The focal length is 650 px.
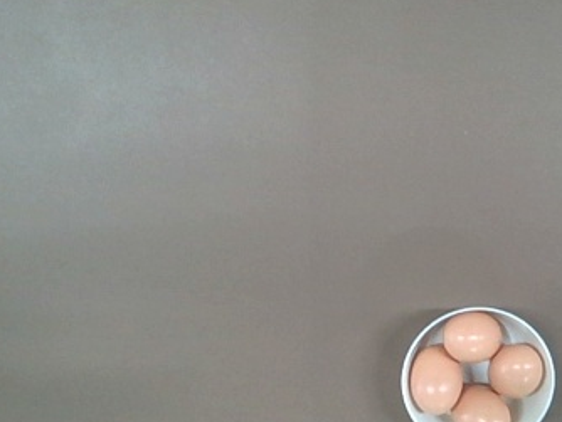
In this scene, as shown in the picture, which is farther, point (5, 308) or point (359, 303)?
point (5, 308)

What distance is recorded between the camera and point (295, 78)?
1.742ft

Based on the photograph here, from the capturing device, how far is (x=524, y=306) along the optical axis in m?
0.513

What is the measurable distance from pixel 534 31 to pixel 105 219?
0.380 meters

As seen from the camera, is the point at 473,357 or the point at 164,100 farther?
the point at 164,100

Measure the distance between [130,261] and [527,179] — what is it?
13.18 inches

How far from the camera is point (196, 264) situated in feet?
1.831

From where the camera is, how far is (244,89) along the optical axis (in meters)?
0.539

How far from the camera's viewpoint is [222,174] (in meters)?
0.548

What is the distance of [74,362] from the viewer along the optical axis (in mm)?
583

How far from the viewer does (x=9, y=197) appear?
0.580 meters

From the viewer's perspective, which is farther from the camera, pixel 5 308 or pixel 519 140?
pixel 5 308

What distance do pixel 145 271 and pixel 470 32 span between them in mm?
329

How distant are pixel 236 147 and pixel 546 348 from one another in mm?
296

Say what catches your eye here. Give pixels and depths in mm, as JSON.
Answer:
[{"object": "bowl", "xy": [478, 380], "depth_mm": 507}]

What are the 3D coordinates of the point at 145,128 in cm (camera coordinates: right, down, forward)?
(-10.7, -6.6, 55.6)

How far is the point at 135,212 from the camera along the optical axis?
0.563 m

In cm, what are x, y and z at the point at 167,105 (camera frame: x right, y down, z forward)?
(-8.9, -8.4, 55.1)
